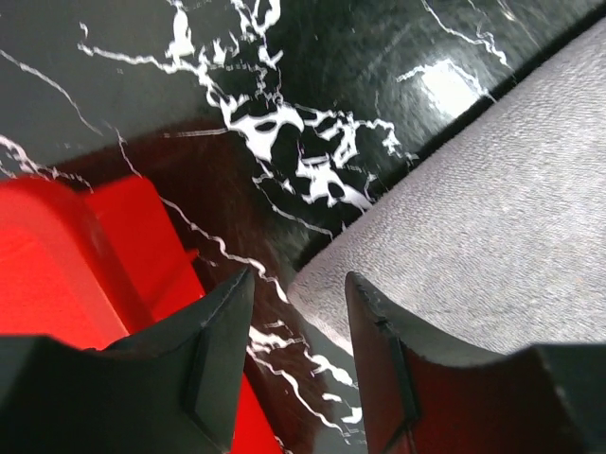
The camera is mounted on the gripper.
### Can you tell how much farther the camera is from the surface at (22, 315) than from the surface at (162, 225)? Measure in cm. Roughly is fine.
~5 cm.

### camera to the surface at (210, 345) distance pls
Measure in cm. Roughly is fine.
~9 cm.

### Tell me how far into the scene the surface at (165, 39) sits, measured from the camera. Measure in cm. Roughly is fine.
~15 cm.

